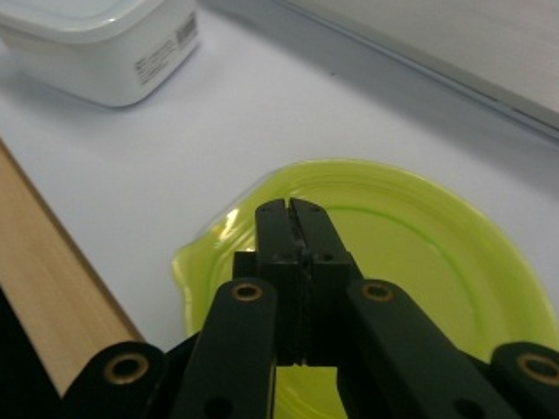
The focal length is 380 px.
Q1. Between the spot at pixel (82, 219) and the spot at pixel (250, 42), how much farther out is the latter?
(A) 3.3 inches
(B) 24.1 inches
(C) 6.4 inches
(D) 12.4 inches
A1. (A)

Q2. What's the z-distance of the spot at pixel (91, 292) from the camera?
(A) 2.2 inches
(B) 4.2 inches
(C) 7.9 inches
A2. (C)

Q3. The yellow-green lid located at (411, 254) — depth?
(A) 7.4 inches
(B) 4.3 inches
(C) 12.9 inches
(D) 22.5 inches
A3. (A)

